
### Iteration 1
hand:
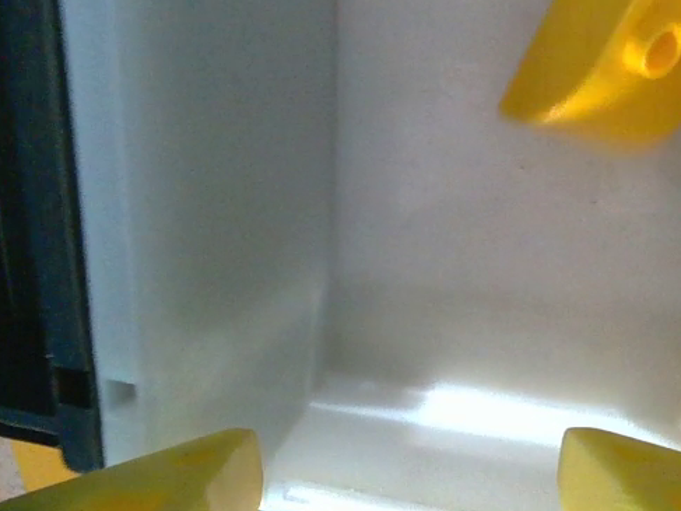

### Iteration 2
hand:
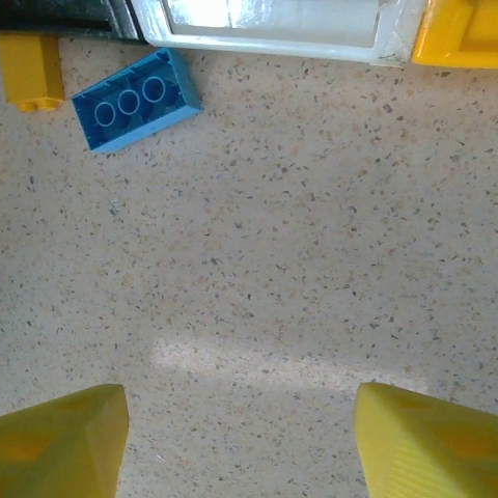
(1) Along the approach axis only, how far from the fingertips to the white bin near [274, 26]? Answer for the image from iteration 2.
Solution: I'd say 12.6 centimeters.
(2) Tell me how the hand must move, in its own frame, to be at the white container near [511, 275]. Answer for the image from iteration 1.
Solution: It's 2.7 centimeters to the right, 0.3 centimeters up and 5.8 centimeters forward.
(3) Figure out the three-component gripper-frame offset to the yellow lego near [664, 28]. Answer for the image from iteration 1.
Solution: Approximately 4.9 centimeters to the right, 6.5 centimeters up and 4.4 centimeters forward.
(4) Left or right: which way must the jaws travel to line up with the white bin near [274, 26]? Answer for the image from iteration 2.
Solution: The answer is right.
